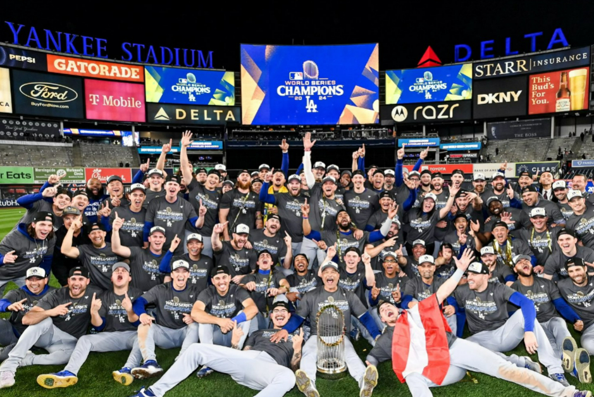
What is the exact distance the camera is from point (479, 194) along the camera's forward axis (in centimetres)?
915

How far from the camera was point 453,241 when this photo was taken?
793 centimetres

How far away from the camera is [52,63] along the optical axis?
45.9 m

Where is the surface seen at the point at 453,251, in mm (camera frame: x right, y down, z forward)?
(2840, 967, 7010)

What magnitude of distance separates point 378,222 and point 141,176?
6.69 metres

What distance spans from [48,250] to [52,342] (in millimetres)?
1615

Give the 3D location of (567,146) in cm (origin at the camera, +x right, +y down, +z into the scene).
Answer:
(3239, -620, 4618)

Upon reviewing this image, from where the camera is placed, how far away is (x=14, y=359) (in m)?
5.37

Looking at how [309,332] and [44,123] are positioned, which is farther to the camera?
[44,123]

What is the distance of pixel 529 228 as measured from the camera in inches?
294

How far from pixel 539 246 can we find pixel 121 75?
163 feet

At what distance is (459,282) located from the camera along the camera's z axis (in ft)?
19.0

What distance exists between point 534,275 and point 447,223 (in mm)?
2612

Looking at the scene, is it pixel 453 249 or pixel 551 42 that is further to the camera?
pixel 551 42

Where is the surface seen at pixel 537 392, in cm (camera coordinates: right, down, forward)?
(291, 235, 447)

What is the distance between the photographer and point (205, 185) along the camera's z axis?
944 cm

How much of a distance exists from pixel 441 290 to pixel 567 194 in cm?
437

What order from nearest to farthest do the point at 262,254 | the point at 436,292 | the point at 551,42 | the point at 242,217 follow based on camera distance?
1. the point at 436,292
2. the point at 262,254
3. the point at 242,217
4. the point at 551,42

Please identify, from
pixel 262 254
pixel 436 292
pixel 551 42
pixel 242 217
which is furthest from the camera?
pixel 551 42

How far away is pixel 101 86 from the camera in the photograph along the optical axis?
47213mm

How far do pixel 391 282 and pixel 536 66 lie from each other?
47.9m

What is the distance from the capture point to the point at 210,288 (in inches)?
245
